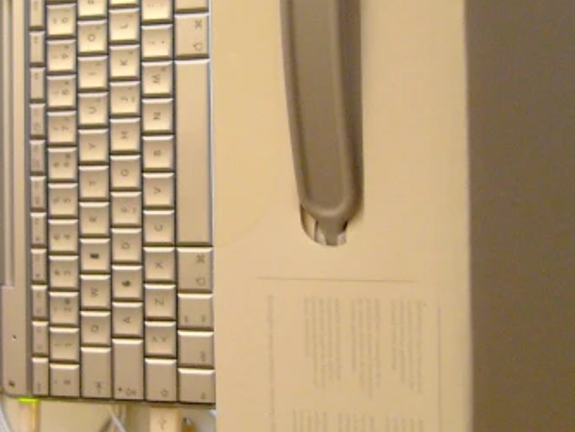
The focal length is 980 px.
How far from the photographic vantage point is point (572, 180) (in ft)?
1.36

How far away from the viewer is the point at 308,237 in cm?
39

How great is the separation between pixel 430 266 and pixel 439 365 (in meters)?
0.04

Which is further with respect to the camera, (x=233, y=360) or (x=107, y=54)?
(x=107, y=54)

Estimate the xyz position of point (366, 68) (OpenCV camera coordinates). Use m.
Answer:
(0.03, -0.06, 0.37)

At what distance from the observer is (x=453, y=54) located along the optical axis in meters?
0.35

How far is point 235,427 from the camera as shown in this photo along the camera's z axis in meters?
0.40

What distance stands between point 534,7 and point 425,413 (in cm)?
16

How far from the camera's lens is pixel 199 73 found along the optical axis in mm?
621

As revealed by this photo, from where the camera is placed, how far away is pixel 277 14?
0.38 metres

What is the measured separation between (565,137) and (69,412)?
0.51 m

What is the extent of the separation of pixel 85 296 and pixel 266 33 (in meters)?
0.32

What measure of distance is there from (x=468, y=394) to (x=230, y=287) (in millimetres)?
101

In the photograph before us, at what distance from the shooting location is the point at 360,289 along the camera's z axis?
38 centimetres

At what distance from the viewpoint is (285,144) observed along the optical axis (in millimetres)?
391

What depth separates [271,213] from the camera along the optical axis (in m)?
0.39

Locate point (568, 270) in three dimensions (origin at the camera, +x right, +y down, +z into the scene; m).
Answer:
(0.11, 0.02, 0.41)

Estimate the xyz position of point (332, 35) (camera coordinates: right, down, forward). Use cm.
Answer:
(2, -7, 36)

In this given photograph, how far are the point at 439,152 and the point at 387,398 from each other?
3.7 inches

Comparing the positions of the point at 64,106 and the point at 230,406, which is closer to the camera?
the point at 230,406

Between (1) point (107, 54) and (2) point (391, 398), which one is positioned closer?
(2) point (391, 398)
